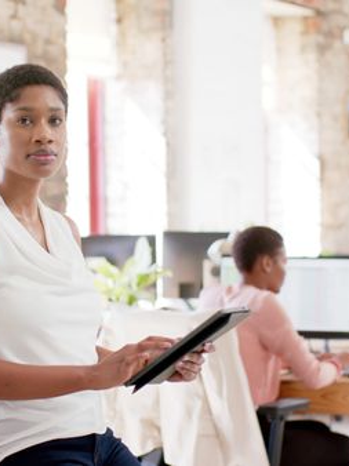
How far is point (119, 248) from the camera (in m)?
6.777
